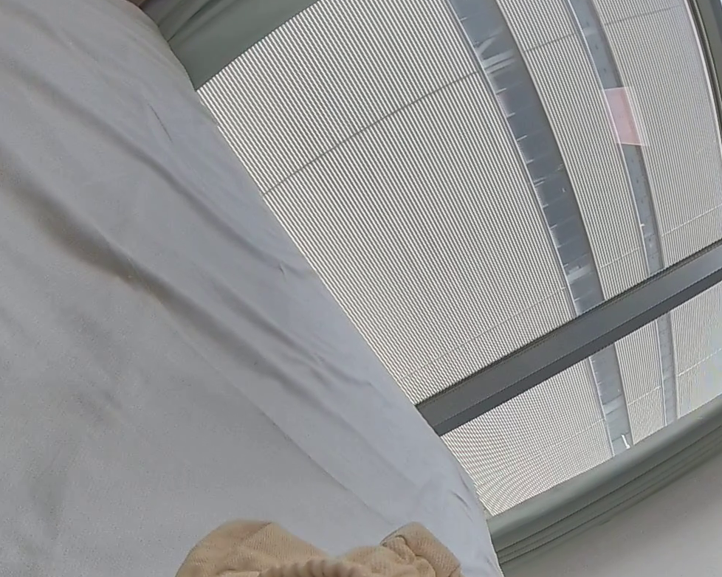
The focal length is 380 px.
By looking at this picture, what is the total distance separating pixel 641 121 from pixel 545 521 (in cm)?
179.0

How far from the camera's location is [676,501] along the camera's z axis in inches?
53.76

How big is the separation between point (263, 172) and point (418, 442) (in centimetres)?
91.0

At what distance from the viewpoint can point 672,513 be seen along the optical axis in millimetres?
1329

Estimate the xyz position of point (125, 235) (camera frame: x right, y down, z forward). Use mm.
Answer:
(-263, -69, 413)

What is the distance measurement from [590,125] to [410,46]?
62.4 cm

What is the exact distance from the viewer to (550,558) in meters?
1.513

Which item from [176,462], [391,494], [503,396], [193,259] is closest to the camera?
[176,462]

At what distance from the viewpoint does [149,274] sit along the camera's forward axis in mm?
417

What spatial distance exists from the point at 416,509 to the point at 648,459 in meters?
1.474

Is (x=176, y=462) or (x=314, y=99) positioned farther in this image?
(x=314, y=99)

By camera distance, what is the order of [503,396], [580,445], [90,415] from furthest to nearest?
[580,445], [503,396], [90,415]

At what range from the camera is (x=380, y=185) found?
1187 millimetres

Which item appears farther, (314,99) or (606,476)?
(606,476)

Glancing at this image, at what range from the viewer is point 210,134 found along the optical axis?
0.869 m

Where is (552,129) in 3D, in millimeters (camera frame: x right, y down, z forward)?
(587, -542, 1135)

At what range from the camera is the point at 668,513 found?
1.341m

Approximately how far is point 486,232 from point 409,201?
0.280 m

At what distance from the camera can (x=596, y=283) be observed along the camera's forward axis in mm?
1339

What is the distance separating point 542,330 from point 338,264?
830 mm

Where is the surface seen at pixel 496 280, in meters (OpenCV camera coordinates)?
(0.476, -0.042, 1.321)

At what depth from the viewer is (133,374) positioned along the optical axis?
319mm

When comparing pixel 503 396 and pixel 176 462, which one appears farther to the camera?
pixel 503 396
